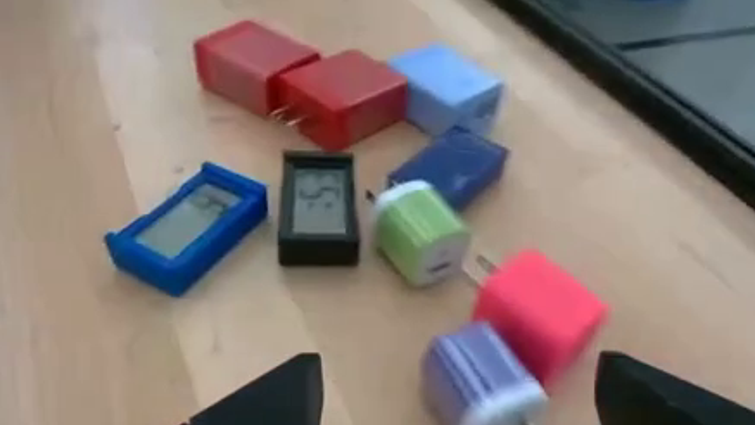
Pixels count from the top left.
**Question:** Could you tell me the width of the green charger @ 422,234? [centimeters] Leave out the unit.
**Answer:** 4.6

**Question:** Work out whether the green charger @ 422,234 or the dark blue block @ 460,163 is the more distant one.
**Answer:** dark blue block

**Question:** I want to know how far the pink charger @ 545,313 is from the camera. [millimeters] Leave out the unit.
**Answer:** 196

